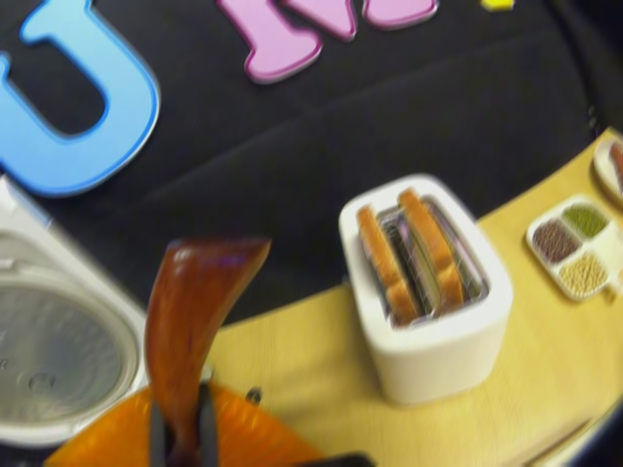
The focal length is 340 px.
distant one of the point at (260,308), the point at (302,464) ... the point at (260,308)
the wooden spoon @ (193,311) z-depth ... 8.9 centimetres
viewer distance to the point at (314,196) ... 52.8 centimetres
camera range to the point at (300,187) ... 51.4 centimetres
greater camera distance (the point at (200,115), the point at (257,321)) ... the point at (257,321)
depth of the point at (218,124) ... 43.2 centimetres
